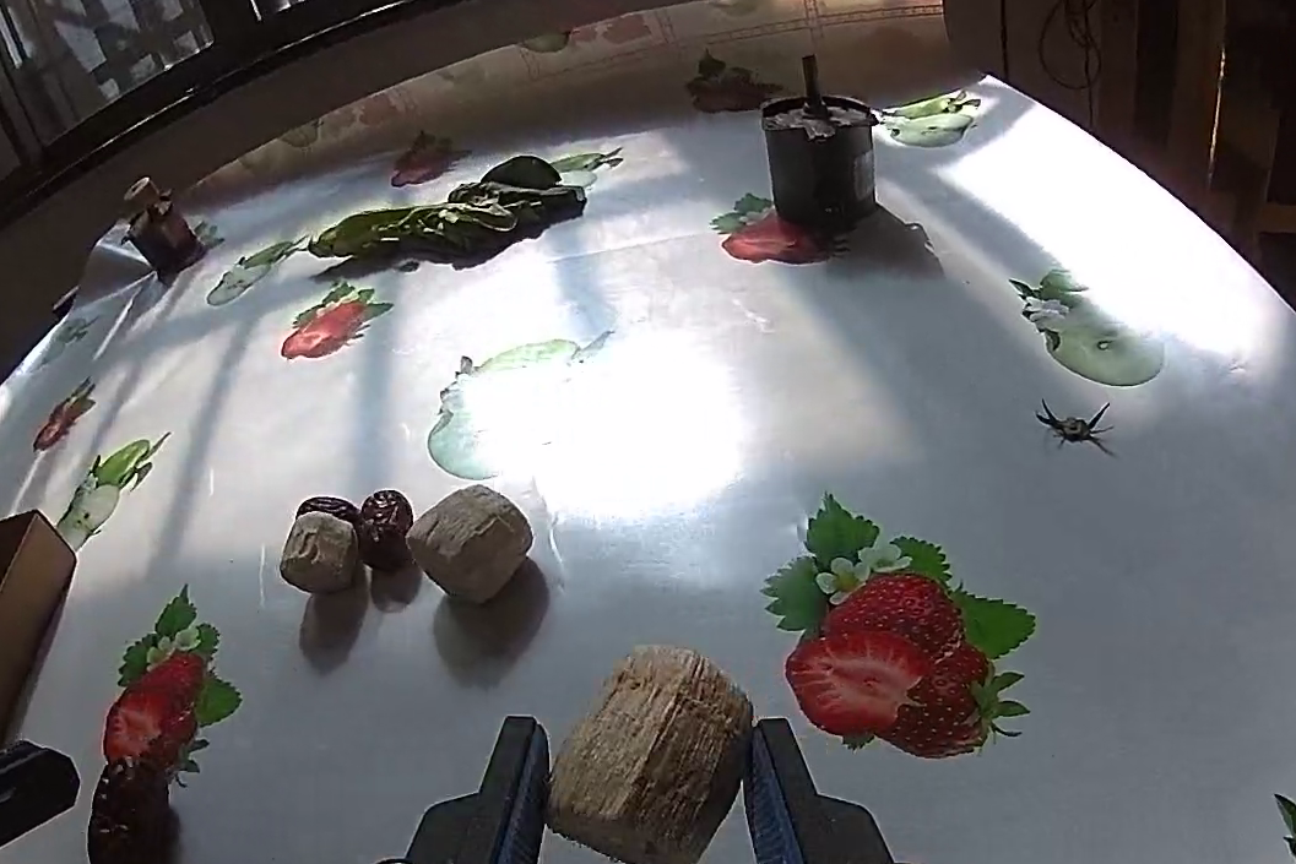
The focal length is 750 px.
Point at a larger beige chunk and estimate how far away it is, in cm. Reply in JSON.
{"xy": [646, 777], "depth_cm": 10.4}
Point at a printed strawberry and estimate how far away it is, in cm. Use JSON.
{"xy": [850, 683], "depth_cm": 20.0}
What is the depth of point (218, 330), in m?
0.46
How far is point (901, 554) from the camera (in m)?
0.22
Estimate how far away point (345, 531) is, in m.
0.26
